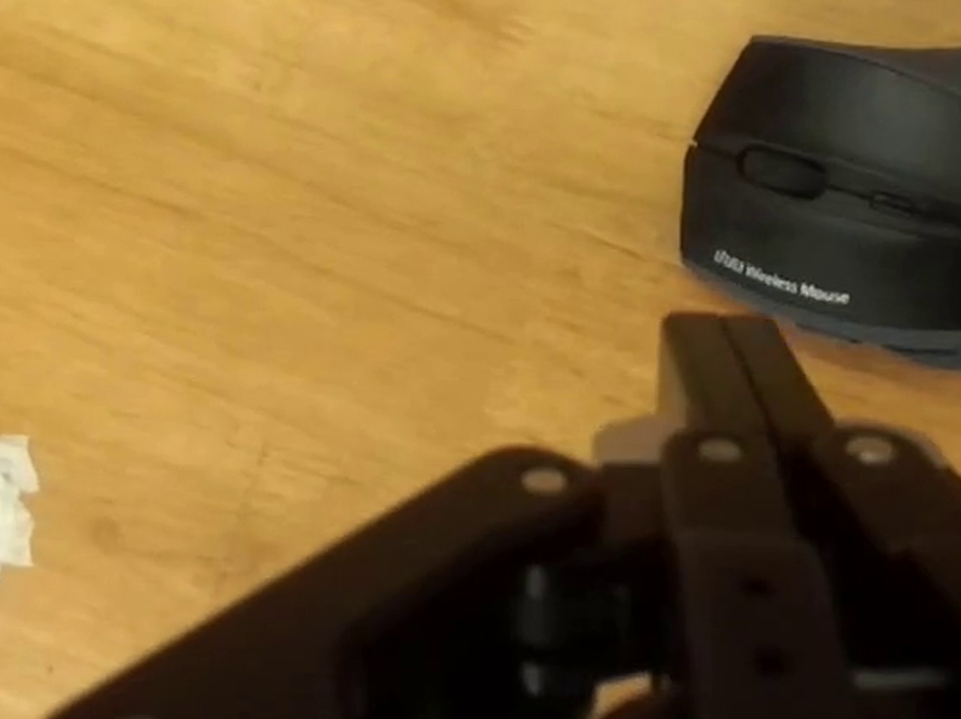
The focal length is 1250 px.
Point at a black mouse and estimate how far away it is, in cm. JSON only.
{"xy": [929, 189], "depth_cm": 24.6}
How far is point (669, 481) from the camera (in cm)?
12.2
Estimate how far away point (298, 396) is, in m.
0.308
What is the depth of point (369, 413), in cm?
30.7
